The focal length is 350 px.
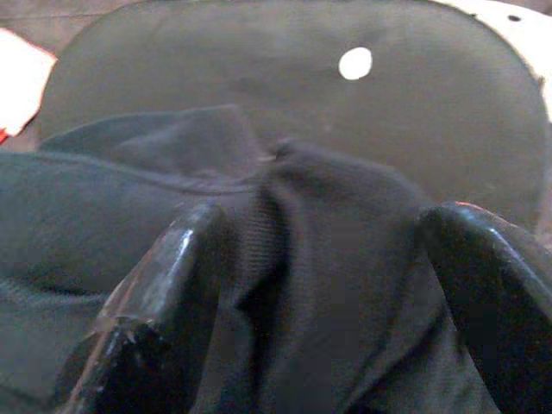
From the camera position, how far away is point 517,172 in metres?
0.277

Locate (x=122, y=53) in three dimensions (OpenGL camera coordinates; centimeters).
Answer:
(-12.2, 12.1, -27.9)

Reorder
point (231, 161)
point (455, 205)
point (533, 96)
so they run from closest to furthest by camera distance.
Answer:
point (455, 205) < point (231, 161) < point (533, 96)

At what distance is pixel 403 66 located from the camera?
25.6 cm

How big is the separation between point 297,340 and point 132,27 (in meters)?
0.277

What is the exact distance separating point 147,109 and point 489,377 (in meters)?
0.285

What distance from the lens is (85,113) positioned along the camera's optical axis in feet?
0.969

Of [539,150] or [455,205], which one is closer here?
[455,205]

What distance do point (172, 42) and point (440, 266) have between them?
0.261 m

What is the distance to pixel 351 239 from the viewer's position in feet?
0.349

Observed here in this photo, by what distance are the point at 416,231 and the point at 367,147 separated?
0.618ft

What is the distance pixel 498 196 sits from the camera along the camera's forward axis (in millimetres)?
285

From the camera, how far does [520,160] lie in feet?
0.897

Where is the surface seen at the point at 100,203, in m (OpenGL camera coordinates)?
(-0.056, 0.000, -0.112)

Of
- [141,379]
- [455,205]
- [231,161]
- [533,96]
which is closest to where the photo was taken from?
[141,379]

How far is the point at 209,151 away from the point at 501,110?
0.221 m

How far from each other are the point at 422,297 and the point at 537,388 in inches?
1.61

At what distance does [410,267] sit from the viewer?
4.02 inches

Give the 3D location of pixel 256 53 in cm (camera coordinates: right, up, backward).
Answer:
(-1.4, 11.5, -26.4)

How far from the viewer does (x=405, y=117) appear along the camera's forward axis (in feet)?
0.884

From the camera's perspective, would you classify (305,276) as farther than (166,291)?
Yes

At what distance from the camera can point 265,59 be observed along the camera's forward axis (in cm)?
26.5

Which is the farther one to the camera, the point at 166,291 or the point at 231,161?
the point at 231,161
